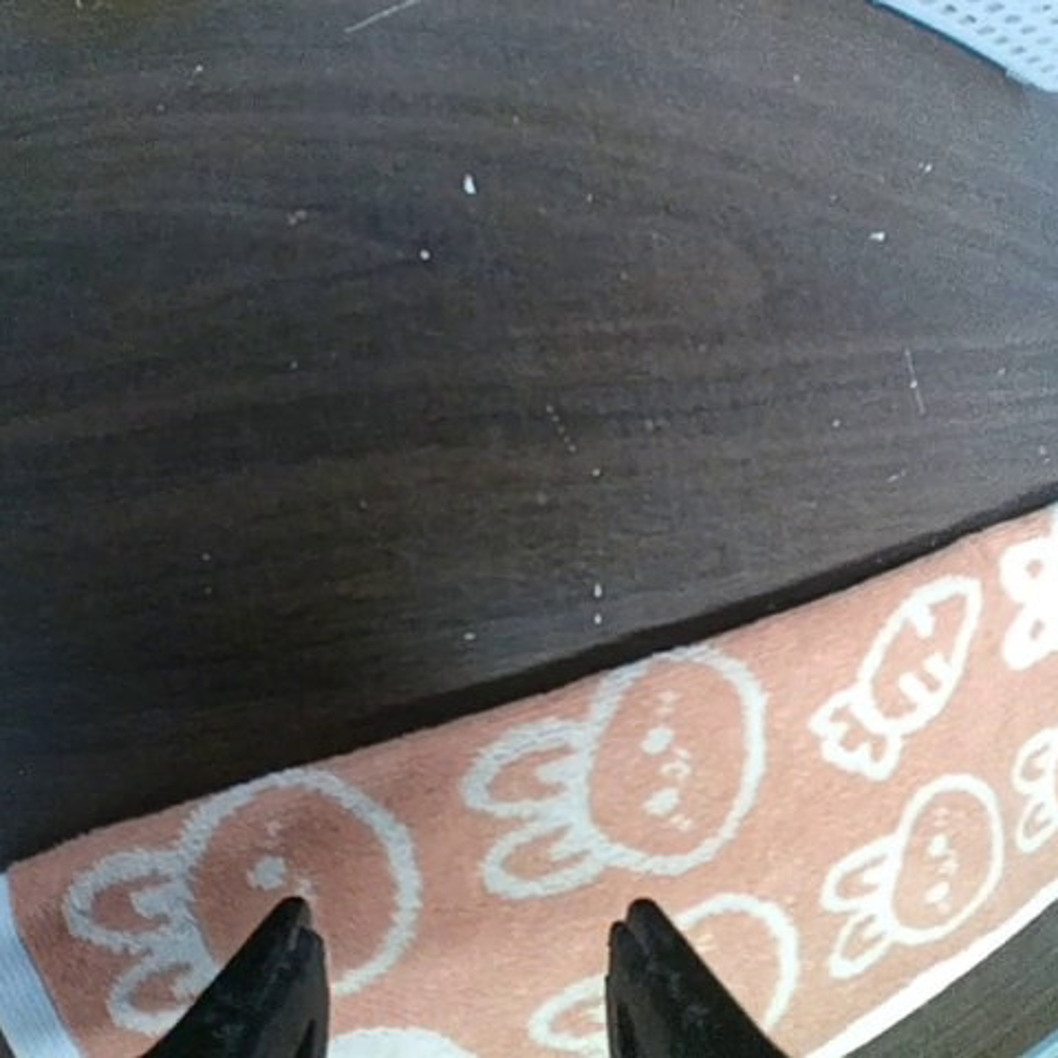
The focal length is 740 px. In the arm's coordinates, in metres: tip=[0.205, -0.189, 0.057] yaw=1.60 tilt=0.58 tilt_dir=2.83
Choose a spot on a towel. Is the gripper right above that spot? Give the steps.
Towel: at (849, 787)
Spot straight below the gripper: (416, 848)
Error right in the picture ≈ 0.103 m
Error up in the picture ≈ 0.005 m
Picture right, in the arm's axes = (cos(yaw), sin(yaw)) = (cos(1.60), sin(1.60)) = (-0.029, 1.000)
Picture up, in the arm's axes = (-sin(yaw), cos(yaw)) = (-1.000, -0.029)
Move = error right × picture right + error up × picture up = 0.103 × (-0.029, 1.000) + 0.005 × (-1.000, -0.029) = (-0.008, 0.103) m
New position = tip + move = (0.205, -0.189) + (-0.008, 0.103) = (0.197, -0.086) m
Length of the move = √((-0.008)² + 0.103²) = 0.103 m
Lined up (within 0.02 m)? 0.103 ≥ 0.02, so no
